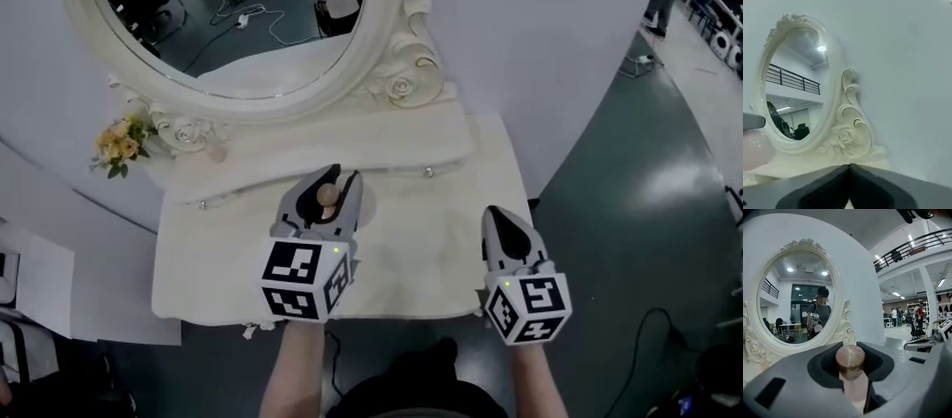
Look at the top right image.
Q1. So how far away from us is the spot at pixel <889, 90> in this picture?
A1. From where the picture was taken, the spot at pixel <889, 90> is about 15.4 in away.

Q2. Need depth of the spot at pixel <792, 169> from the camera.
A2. The picture puts the spot at pixel <792, 169> at a depth of 16.3 in.

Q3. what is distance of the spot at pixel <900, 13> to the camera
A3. The distance from the camera to the spot at pixel <900, 13> is 15.5 in.

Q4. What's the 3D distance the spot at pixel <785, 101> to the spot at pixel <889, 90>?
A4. The segment joining the spot at pixel <785, 101> and the spot at pixel <889, 90> has a length of 18.9 in.

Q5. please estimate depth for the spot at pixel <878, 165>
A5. The spot at pixel <878, 165> has a depth from the camera of 13.0 in.

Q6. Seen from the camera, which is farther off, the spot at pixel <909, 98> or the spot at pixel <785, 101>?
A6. Between the spot at pixel <909, 98> and the spot at pixel <785, 101>, the object deeper in the scene is the spot at pixel <785, 101>.

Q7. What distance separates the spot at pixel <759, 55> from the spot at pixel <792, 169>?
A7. The spot at pixel <759, 55> and the spot at pixel <792, 169> are 25.1 in apart.

